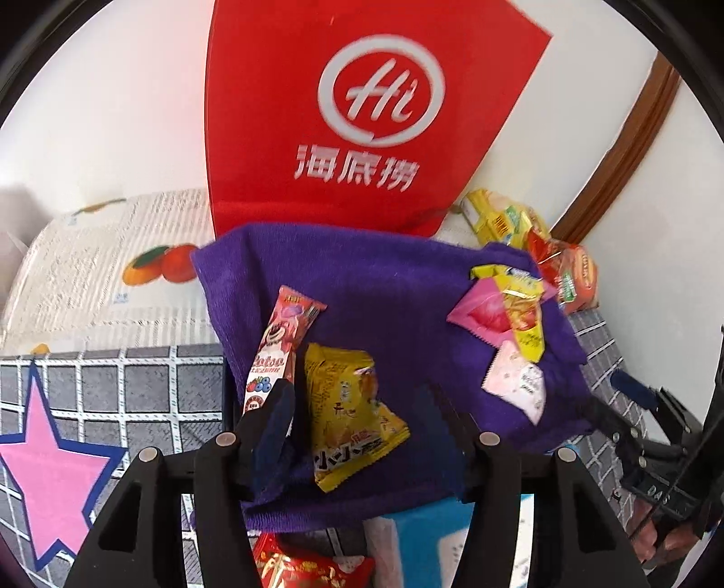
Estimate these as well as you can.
the spot at (x=535, y=266) z-depth: 28.4 centimeters
closest between the spot at (x=211, y=403) and the spot at (x=189, y=220): the spot at (x=211, y=403)
the spot at (x=535, y=266) ↔ the spot at (x=211, y=403) distance: 35.5 centimeters
line length the spot at (x=218, y=364) to the spot at (x=208, y=255): 7.8 centimeters
the spot at (x=345, y=133)–the spot at (x=189, y=220) distance: 18.1 centimeters
